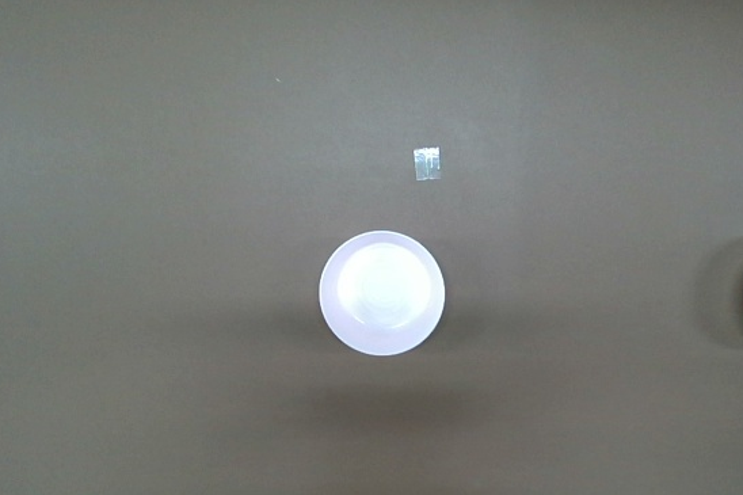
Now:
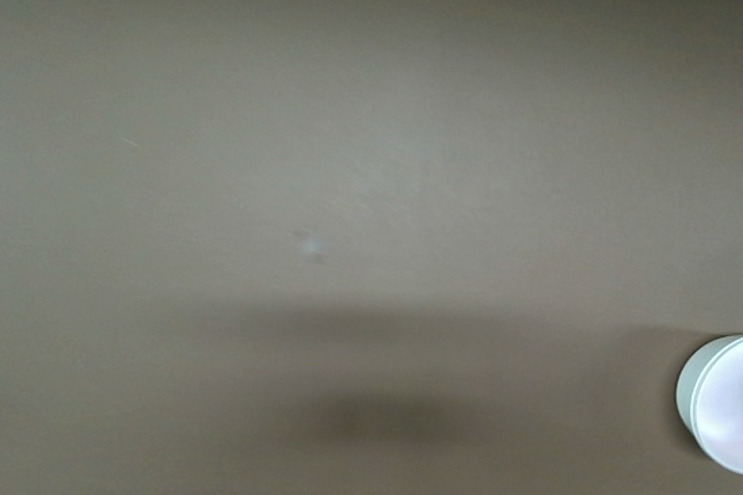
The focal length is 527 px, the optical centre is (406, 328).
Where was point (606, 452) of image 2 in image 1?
[685, 344]
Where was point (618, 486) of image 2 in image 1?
[695, 373]
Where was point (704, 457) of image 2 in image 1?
out of view
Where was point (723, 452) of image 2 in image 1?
out of view
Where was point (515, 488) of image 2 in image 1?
[606, 377]
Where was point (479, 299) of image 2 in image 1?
[575, 212]
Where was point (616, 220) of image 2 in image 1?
[693, 140]
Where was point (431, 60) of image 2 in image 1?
out of view
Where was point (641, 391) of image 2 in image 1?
[715, 289]
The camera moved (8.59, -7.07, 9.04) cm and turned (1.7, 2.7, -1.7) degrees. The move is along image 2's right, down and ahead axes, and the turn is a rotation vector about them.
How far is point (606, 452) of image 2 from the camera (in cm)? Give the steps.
Match in image 1: (685, 344)
Lens distortion: small
Corrected for the turn = (685, 344) rotated by (-1.7, -2.7, 1.7) degrees = (654, 367)
Disparity in y = 367 - 452 = -85 px
Pixels from centre = 367 - 328 = 39 px
Depth = (focal length × move down - pixels from centre × move ahead) / disparity = (527 × (-7.07) - 39 × 9.04) / (-85) = (-3725.89 - 352.56) / (-85) = -4078.45 / (-85) = 48.0 cm
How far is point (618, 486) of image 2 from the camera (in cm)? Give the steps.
Match in image 1: (695, 373)
Lens distortion: small
Corrected for the turn = (695, 373) rotated by (-1.7, -2.7, 1.7) degrees = (663, 396)
Disparity in y = 396 - 486 = -90 px
Pixels from centre = 396 - 328 = 68 px
Depth = (focal length × move down - pixels from centre × move ahead) / disparity = (527 × (-7.07) - 68 × 9.04) / (-90) = (-3725.89 - 614.72) / (-90) = -4340.61 / (-90) = 48.2 cm
